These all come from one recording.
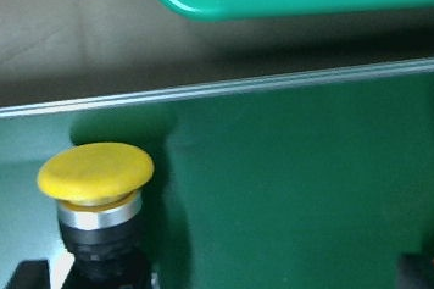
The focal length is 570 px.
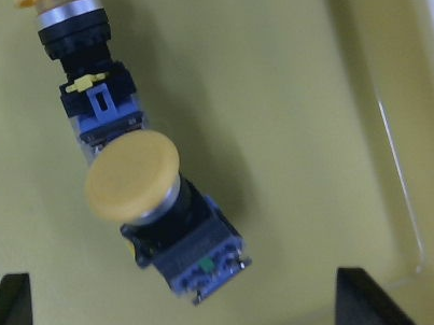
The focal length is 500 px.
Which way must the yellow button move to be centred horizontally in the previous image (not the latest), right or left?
right
